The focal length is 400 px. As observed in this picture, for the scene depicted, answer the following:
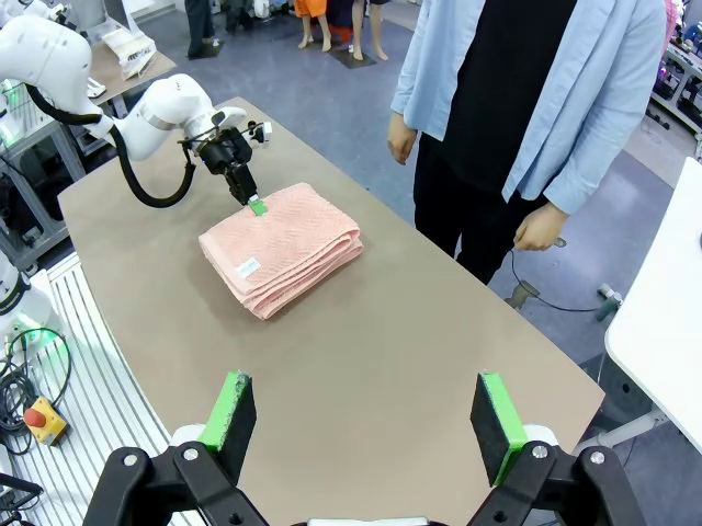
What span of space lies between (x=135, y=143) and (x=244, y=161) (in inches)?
8.57

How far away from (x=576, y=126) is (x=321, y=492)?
713mm

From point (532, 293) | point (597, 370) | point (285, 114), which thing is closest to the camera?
point (597, 370)

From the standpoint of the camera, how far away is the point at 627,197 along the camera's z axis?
222.0 centimetres

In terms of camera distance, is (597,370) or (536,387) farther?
(597,370)

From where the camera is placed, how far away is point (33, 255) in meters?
1.66

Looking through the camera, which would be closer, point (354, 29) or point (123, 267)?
point (123, 267)

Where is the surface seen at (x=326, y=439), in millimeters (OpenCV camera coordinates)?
(-42, 252, 547)

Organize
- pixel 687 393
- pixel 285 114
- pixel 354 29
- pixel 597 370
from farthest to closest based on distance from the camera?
1. pixel 354 29
2. pixel 285 114
3. pixel 597 370
4. pixel 687 393

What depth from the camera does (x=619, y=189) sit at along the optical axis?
2.26 metres

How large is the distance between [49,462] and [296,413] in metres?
0.59

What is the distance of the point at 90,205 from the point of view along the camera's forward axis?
79.9 centimetres

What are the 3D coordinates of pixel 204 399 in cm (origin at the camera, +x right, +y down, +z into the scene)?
(-23.7, 20.5, 57.1)

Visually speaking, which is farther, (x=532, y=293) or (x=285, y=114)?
(x=285, y=114)

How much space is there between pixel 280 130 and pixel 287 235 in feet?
1.33

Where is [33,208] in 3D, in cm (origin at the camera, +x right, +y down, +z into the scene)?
(-153.4, -29.1, 142.6)

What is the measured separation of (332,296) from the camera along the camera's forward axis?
691 mm

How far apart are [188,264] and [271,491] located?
0.44m

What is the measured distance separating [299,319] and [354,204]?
28.8 cm

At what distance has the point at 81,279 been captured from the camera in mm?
851

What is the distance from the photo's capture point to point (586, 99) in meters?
0.53

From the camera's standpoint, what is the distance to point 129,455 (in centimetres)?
8.6

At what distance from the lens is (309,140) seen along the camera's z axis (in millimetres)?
2341
